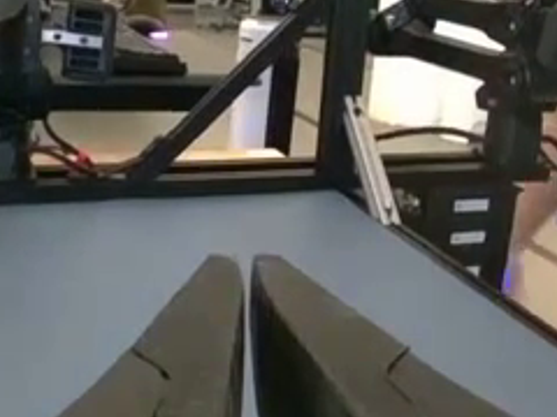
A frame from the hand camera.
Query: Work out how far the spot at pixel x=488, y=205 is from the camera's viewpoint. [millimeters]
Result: Approx. 932 millimeters.
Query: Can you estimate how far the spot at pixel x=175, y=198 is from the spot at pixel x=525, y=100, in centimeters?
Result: Approx. 42.6 centimeters.
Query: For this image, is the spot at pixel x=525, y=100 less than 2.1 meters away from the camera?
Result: Yes.
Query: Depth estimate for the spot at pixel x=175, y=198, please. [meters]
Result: Approx. 0.785 meters.
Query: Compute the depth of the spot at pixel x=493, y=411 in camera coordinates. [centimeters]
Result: Approx. 6.6 centimeters.
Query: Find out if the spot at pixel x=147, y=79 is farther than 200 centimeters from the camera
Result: No.
